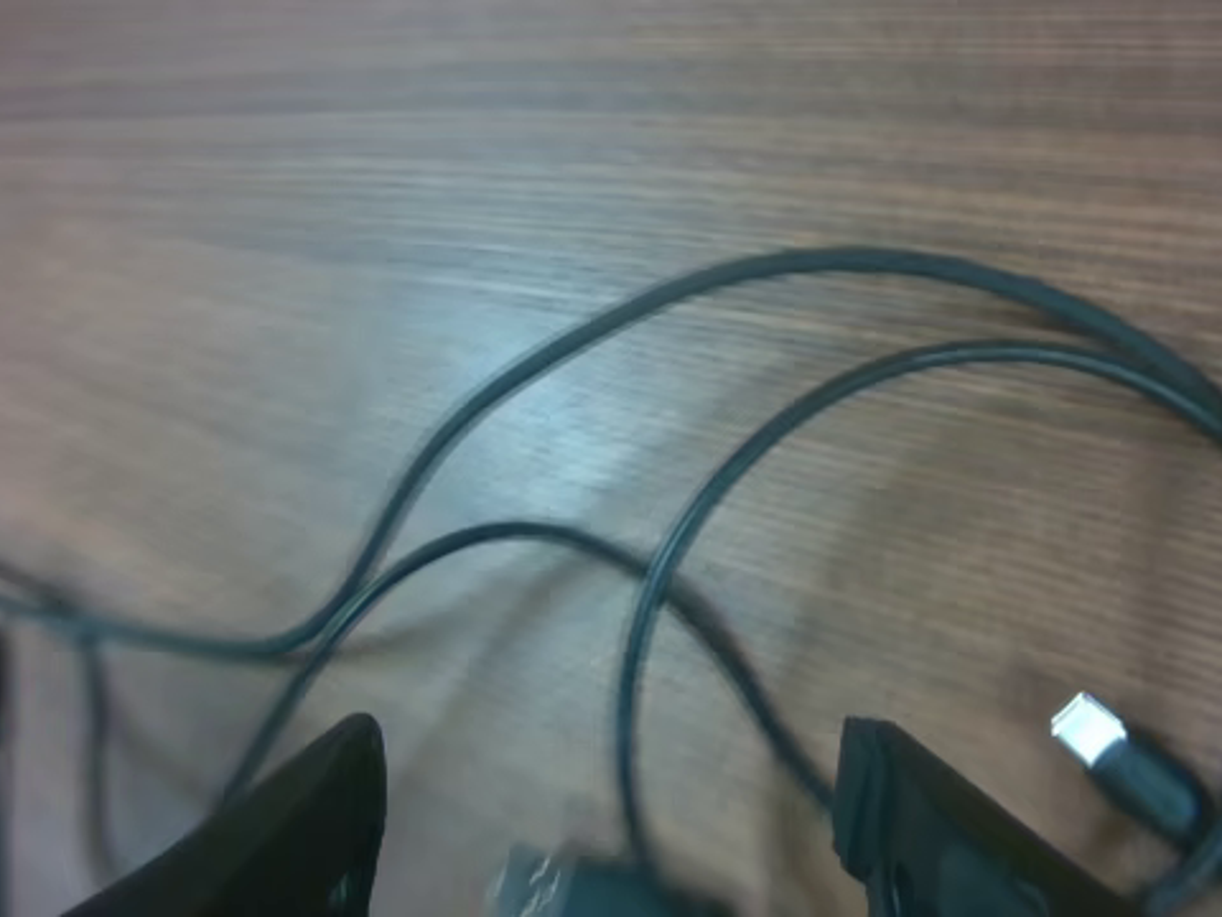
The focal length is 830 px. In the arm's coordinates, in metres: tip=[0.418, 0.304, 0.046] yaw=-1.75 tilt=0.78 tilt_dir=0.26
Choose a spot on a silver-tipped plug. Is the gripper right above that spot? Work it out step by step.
Silver-tipped plug: at (1103, 742)
Spot straight below the gripper: (748, 730)
Gap right in the image ≈ 0.055 m
Gap up in the image ≈ 0.001 m
Image right, in the arm's axes = (cos(yaw), sin(yaw)) = (cos(-1.75), sin(-1.75)) = (-0.178, -0.984)
Image up, in the arm's axes = (-sin(yaw), cos(yaw)) = (0.984, -0.178)
Move = gap right × image right + gap up × image up = 0.055 × (-0.178, -0.984) + 0.001 × (0.984, -0.178) = (-0.009, -0.054) m
Target = tip + move = (0.418, 0.304) + (-0.009, -0.054) = (0.409, 0.250) m
Distance to move = √((-0.009)² + (-0.054)²) = 0.055 m
Lined up (within 0.02 m)? 0.055 ≥ 0.02, so no
